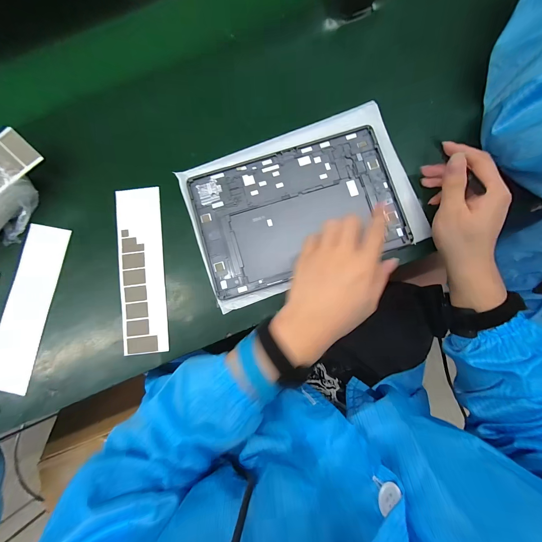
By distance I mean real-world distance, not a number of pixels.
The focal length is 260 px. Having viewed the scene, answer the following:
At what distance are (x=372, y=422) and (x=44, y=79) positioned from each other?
609mm

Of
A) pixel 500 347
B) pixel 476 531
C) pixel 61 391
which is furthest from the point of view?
pixel 61 391

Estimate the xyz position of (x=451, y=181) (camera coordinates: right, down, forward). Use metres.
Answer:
(0.190, -0.095, 0.271)

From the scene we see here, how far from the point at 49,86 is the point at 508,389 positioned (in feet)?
2.34

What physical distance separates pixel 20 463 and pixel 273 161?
4.839 ft

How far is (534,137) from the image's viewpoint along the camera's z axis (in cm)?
27.2

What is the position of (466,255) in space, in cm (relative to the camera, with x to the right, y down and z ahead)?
(21.2, -1.6, 28.0)

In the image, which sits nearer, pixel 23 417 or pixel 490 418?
pixel 490 418

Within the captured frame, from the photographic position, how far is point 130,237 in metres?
0.34

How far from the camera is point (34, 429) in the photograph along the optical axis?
3.459 feet

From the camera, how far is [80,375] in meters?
0.33

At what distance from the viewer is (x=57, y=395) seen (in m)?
0.33

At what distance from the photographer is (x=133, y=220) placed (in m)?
0.35

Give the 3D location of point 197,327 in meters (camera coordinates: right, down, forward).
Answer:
(-0.093, 0.073, 0.328)

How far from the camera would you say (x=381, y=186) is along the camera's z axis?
13.23 inches

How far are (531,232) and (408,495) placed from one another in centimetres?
50.6

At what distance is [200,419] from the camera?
9.13 inches

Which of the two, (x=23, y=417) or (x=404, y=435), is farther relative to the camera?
(x=23, y=417)

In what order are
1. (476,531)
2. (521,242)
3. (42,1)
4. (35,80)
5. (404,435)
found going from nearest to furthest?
(476,531) → (404,435) → (35,80) → (521,242) → (42,1)

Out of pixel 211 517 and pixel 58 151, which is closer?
pixel 211 517

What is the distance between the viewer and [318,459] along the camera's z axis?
0.23 meters

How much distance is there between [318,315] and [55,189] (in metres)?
0.39

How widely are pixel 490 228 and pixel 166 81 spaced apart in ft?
1.41
